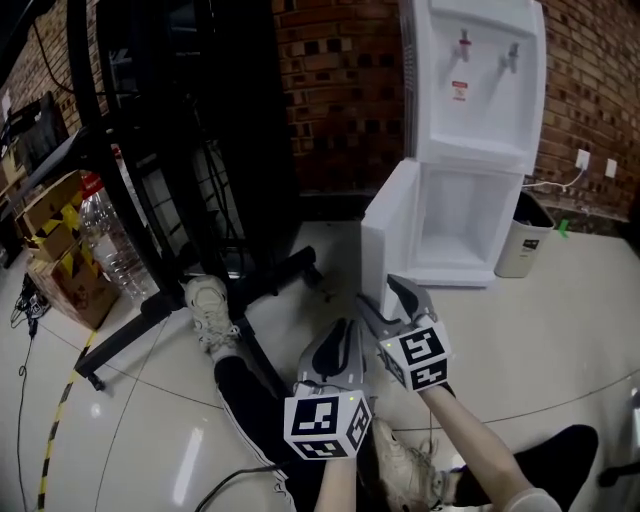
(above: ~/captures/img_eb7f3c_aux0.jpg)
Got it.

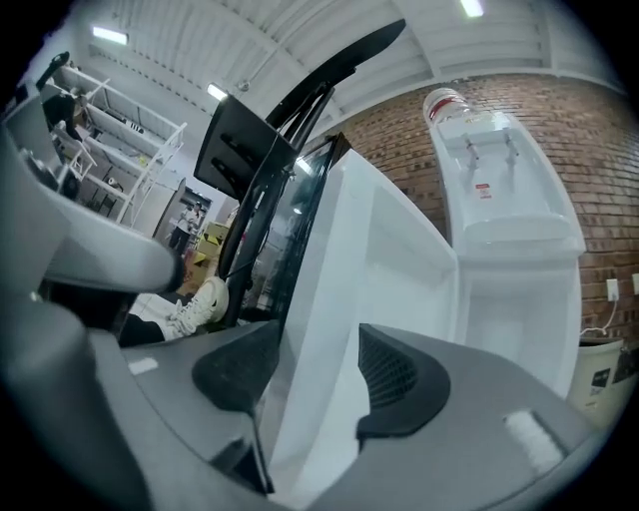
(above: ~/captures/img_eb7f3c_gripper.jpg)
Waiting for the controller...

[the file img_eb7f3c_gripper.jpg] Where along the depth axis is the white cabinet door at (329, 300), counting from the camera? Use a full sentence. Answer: Measured from the camera, the white cabinet door at (329, 300) is 92 mm away.
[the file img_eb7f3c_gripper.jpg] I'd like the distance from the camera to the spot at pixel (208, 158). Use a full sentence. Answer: The distance between the camera and the spot at pixel (208, 158) comes out to 393 mm.
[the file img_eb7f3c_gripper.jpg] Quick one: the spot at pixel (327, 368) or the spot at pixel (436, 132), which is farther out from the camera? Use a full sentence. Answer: Between the spot at pixel (436, 132) and the spot at pixel (327, 368), the more distant from the lens is the spot at pixel (436, 132).
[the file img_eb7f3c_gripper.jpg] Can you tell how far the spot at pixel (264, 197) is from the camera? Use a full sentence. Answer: From where the picture was taken, the spot at pixel (264, 197) is about 422 mm away.
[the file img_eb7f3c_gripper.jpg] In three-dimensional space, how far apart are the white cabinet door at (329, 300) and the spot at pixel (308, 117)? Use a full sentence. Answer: As the crow flies, the white cabinet door at (329, 300) to the spot at pixel (308, 117) is 799 mm.
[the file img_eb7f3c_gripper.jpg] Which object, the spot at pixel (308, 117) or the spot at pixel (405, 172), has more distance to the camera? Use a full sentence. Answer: As for the spot at pixel (308, 117) and the spot at pixel (405, 172), the farther away is the spot at pixel (405, 172).
